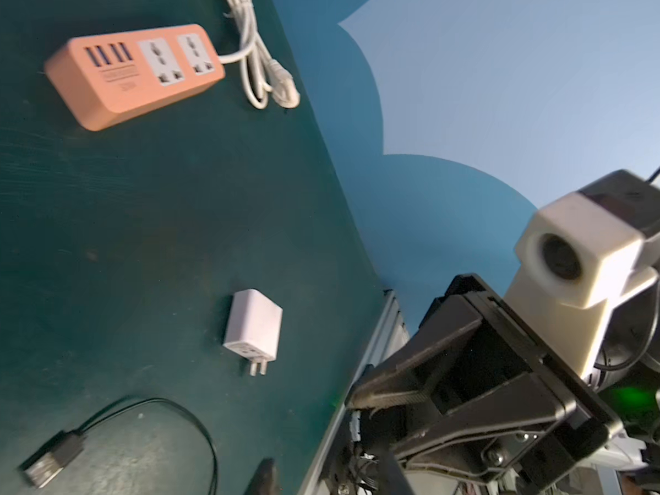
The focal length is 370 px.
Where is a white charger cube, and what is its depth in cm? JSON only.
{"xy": [254, 329], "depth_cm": 33.4}
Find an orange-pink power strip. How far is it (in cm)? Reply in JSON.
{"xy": [133, 71], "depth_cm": 27.2}
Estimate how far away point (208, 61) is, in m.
0.351
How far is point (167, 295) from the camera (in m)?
0.295
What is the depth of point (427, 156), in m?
0.603
